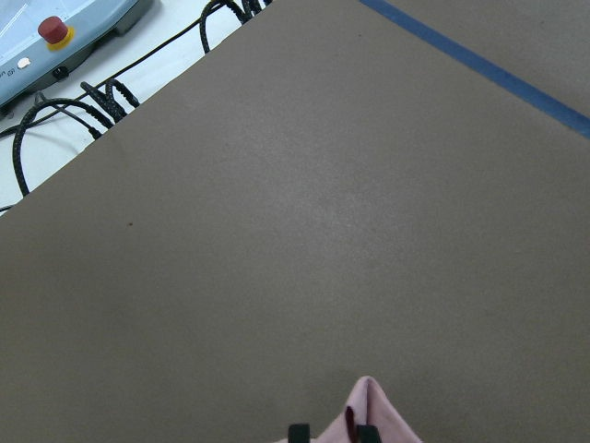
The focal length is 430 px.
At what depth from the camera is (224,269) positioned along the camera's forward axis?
23.0 cm

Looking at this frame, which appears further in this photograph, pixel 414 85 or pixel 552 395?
pixel 414 85

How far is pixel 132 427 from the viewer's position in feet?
0.672

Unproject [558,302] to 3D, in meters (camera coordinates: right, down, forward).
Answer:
(0.113, 0.036, 0.184)

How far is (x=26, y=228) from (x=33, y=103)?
286 mm

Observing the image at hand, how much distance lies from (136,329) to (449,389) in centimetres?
15.8

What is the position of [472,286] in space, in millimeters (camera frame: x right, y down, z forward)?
(81, 30, 196)

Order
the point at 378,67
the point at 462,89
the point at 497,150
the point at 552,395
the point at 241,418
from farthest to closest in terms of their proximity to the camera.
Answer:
the point at 378,67 → the point at 462,89 → the point at 497,150 → the point at 241,418 → the point at 552,395

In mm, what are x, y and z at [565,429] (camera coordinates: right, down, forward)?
(104, 81, 164)

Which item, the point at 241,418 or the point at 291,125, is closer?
the point at 241,418

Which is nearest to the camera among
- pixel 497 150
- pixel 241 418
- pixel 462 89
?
pixel 241 418

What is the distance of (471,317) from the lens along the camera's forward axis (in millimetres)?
190

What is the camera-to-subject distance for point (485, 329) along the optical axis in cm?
18.6

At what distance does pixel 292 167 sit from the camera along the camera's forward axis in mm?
249

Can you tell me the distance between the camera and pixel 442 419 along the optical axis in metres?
0.175

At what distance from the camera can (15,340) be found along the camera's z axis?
9.58 inches

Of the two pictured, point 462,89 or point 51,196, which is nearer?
point 462,89

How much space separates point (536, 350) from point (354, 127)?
146mm

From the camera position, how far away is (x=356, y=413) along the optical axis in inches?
6.73

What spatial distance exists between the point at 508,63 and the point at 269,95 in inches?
5.63

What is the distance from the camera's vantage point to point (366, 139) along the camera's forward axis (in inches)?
9.62

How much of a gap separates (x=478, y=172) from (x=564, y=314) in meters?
0.078

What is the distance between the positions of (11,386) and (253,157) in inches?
7.25
